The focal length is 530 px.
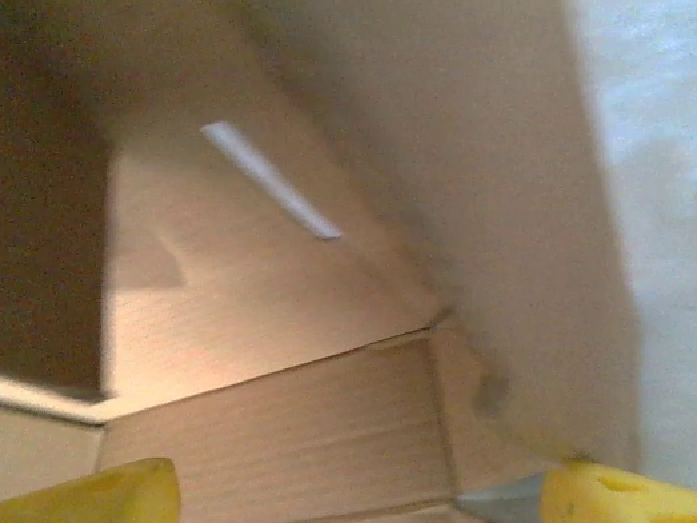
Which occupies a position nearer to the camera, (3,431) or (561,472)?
(561,472)

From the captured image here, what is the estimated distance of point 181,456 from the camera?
0.184 meters

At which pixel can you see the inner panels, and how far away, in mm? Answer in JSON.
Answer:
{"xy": [279, 414], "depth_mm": 172}

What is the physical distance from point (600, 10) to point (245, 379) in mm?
174

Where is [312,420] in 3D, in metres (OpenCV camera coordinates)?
(-0.011, 0.051, 0.165)

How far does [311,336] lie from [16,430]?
0.378 feet

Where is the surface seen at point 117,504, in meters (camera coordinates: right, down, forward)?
(-0.032, 0.034, 0.072)

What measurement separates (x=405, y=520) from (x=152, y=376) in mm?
100

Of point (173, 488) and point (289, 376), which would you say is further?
point (289, 376)

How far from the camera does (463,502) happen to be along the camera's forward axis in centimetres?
13.3

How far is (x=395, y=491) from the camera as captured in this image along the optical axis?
14.2cm

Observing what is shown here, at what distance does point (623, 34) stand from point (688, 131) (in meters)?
0.044

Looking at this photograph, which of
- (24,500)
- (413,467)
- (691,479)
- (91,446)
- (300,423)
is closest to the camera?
(24,500)

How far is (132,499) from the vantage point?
75 mm

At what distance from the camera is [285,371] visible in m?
0.178

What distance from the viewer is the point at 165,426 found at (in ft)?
0.637

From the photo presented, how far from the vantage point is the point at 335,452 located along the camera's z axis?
15.6 cm

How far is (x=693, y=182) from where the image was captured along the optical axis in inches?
5.44
